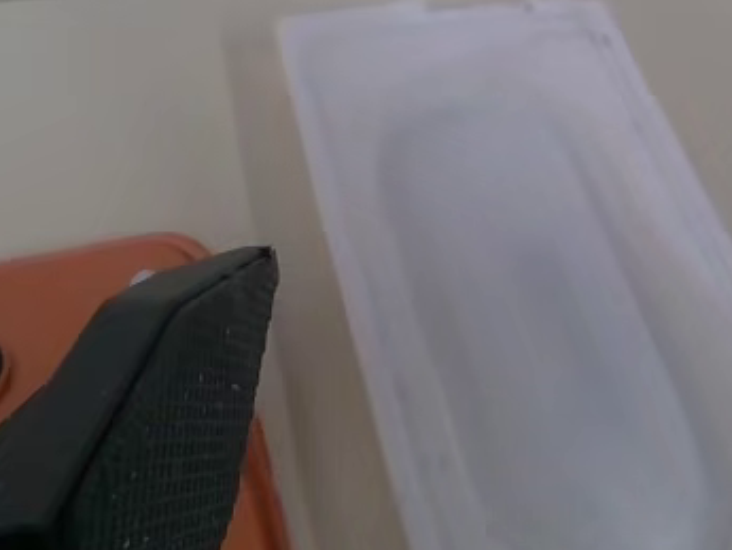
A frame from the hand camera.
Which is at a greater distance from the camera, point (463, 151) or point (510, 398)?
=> point (463, 151)
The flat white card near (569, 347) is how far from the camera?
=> 17.9 cm
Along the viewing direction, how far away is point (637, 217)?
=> 19.7 cm
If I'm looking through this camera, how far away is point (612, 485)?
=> 16.6 cm
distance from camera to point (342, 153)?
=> 19.8 cm
